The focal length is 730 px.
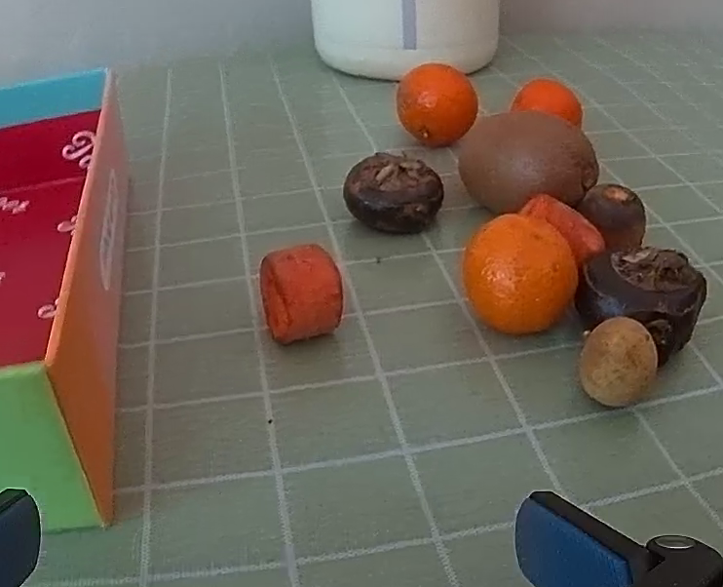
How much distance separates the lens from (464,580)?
165mm

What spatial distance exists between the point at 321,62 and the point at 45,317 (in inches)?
12.39

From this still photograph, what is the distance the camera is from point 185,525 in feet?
0.591

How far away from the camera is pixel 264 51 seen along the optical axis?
53.5 cm

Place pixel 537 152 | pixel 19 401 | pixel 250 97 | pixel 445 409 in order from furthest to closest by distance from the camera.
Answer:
1. pixel 250 97
2. pixel 537 152
3. pixel 445 409
4. pixel 19 401

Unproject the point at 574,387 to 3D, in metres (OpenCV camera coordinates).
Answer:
(0.068, 0.029, 0.222)

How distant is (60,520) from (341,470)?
7.7 centimetres

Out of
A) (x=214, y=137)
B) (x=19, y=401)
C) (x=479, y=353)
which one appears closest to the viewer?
(x=19, y=401)

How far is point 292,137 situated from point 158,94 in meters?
0.132

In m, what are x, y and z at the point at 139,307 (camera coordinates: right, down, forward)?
(-0.083, 0.005, 0.264)

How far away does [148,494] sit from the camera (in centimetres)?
18.8

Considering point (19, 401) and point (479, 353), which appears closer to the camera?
point (19, 401)

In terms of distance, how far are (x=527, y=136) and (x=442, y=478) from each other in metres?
0.155

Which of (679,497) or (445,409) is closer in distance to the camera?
(679,497)

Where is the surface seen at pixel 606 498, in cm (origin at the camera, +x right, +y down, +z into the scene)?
(6.8, 5.5, 18.5)

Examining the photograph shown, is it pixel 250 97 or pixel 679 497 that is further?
pixel 250 97

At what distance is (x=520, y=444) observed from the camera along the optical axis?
20.3cm

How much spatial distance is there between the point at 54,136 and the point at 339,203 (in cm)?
15.8

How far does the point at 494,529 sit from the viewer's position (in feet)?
0.583

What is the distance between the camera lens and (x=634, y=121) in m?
0.404

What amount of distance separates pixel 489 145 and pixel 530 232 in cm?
7.6

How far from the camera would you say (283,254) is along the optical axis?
234mm

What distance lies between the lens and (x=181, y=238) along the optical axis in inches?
12.07
